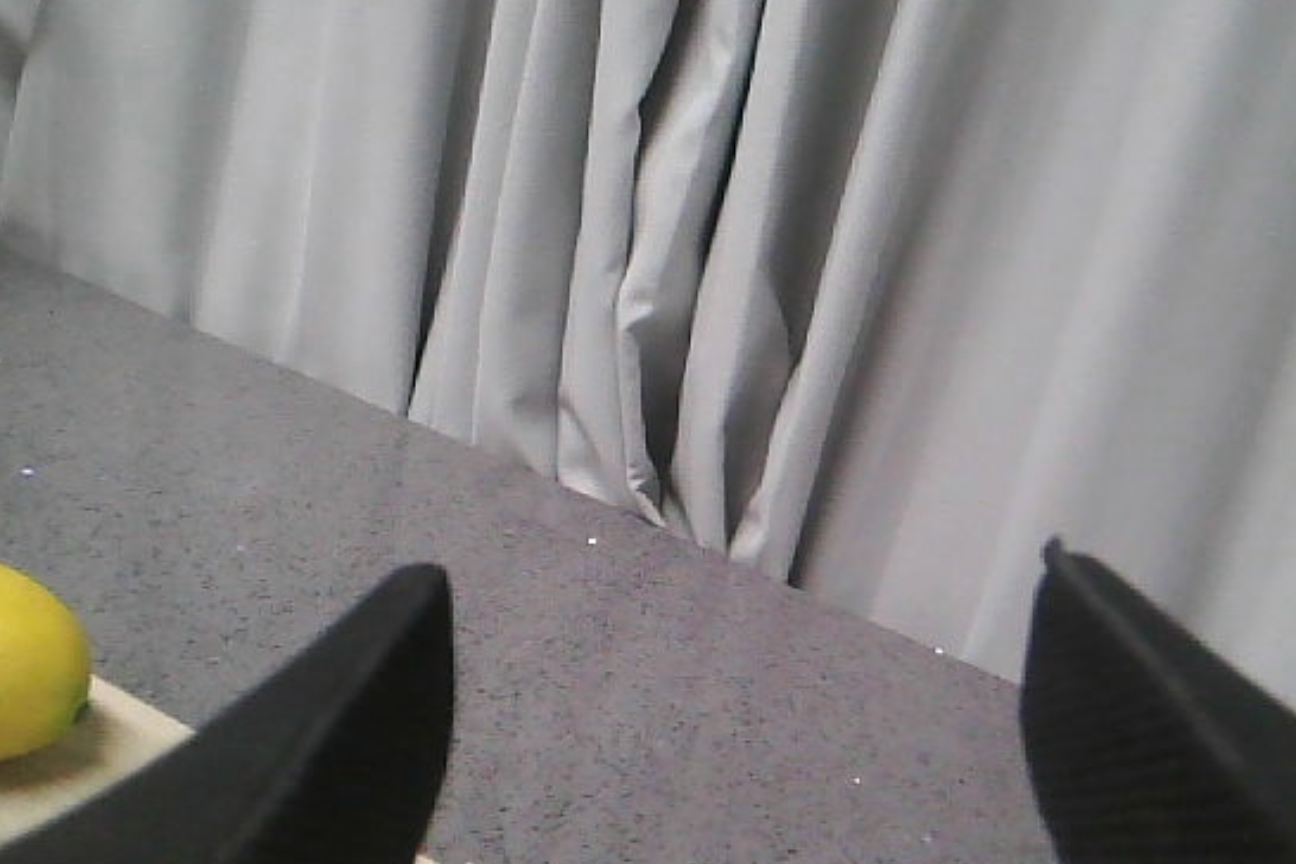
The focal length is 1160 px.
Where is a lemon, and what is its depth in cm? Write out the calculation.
Position in the image: (41, 651)
Endpoints: (40, 585), (40, 746)
Apparent span = 746 - 585 = 161 px
Real span ≈ 5.4 cm
Distance from the camera = focal length × real span / apparent span = 1160 × 5.4 / 161 = 38.9 cm
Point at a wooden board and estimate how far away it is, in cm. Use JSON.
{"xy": [124, 729], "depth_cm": 43.5}
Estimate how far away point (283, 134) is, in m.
0.819
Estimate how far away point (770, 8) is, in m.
0.642
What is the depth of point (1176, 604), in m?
0.655
